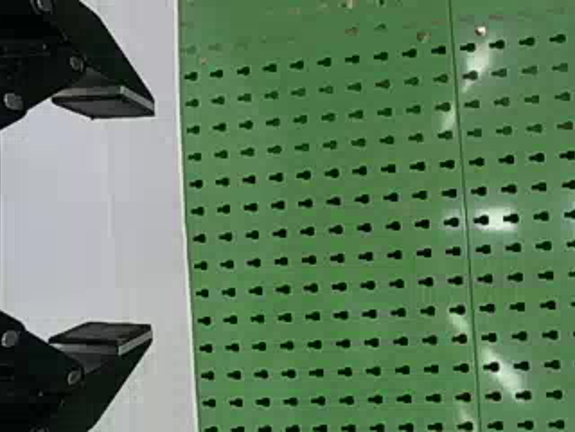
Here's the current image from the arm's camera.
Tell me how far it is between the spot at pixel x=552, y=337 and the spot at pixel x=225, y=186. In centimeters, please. about 62.2cm
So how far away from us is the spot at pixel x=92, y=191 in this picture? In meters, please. about 0.499m
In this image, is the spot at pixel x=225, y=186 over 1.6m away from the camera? no
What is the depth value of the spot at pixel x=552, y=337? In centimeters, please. about 61.1cm
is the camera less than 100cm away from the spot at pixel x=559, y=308 yes
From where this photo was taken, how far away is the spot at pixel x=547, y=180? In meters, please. about 0.610m
